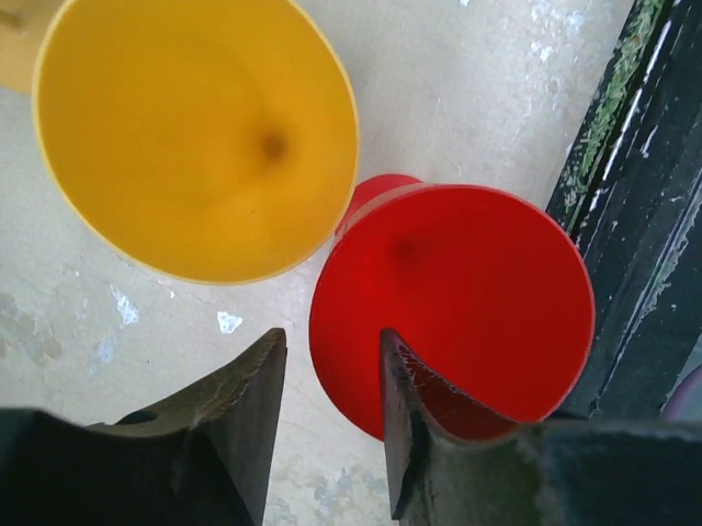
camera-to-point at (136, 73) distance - 12.9 centimeters
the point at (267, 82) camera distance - 16.4 centimeters
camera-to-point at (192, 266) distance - 12.2 centimeters
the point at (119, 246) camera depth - 11.6 centimeters
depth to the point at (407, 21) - 25.4 centimeters
